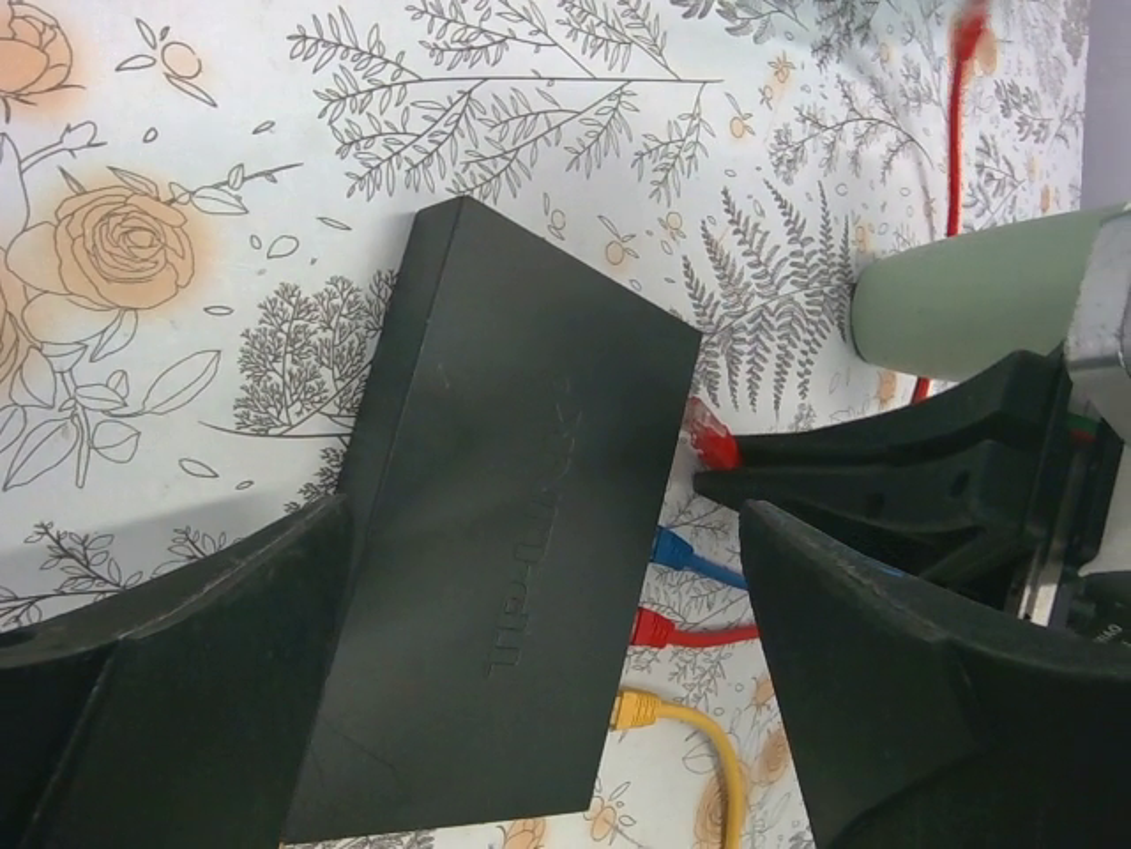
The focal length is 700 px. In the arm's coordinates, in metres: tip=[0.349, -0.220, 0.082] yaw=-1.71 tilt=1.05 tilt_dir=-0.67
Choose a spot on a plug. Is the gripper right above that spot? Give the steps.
Plug: at (711, 435)
Going straight down, the gripper lands at: (454, 498)
Error right in the image ≈ 0.113 m
Error up in the image ≈ 0.014 m
Image right, in the arm's axes = (cos(yaw), sin(yaw)) = (cos(-1.71), sin(-1.71)) = (-0.139, -0.990)
Image up, in the arm's axes = (-sin(yaw), cos(yaw)) = (0.990, -0.139)
Move = error right × image right + error up × image up = 0.113 × (-0.139, -0.990) + 0.014 × (0.990, -0.139) = (-0.002, -0.114) m
Target = tip + move = (0.349, -0.220) + (-0.002, -0.114) = (0.347, -0.334) m
Length of the move = √((-0.002)² + (-0.114)²) = 0.114 m
Lined up (within 0.02 m)? 0.114 ≥ 0.02, so no
